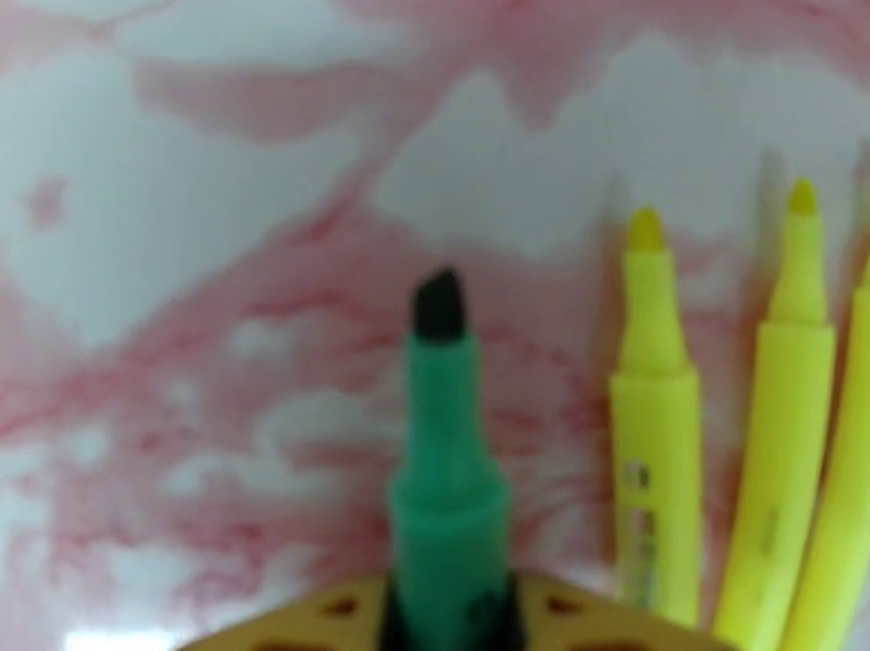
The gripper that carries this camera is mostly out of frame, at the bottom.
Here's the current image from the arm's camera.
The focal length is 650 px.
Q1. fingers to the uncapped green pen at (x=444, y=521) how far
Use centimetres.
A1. 3

